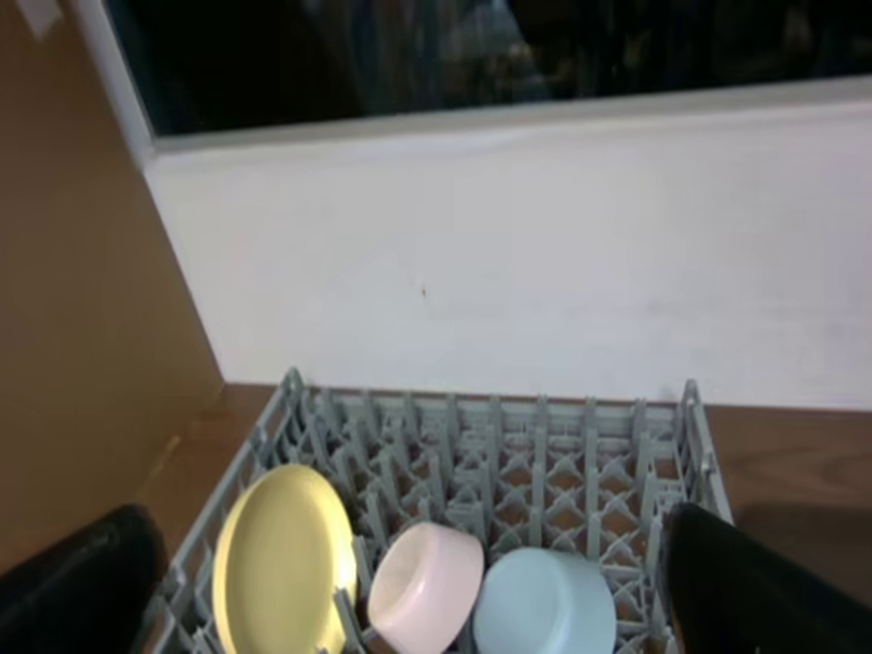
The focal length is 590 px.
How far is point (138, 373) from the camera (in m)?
0.762
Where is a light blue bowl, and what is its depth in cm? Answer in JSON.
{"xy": [544, 611], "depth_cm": 44.4}
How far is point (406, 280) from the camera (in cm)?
75.5
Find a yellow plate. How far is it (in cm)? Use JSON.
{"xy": [284, 560], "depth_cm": 51.7}
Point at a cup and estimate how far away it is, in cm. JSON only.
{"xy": [426, 584], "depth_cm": 46.9}
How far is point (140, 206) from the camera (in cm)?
76.2
